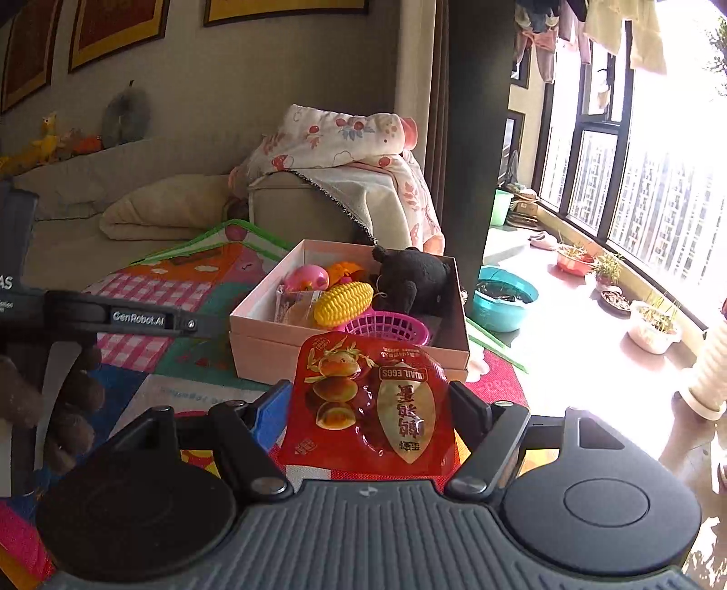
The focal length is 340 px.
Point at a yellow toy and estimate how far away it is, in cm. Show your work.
Position in the image: (341, 304)
Opposite edges: (333, 286), (352, 318)
Span in pixels = √((352 − 333)² + (318 − 286)²) = 37 px
Physical span ≈ 3.3 cm
Depth = focal length × physical span / span in pixels = 340 × 3.3 / 37 = 30.3 cm
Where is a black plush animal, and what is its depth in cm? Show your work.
Position in the image: (412, 277)
Opposite edges: (374, 279), (447, 282)
Span in pixels = √((447 − 374)² + (282 − 279)²) = 73 px
Physical span ≈ 7.9 cm
Depth = focal length × physical span / span in pixels = 340 × 7.9 / 73 = 36.8 cm
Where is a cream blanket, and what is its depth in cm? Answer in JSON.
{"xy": [314, 142], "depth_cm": 56.3}
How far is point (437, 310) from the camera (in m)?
0.37
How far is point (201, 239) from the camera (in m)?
0.55
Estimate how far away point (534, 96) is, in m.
2.81
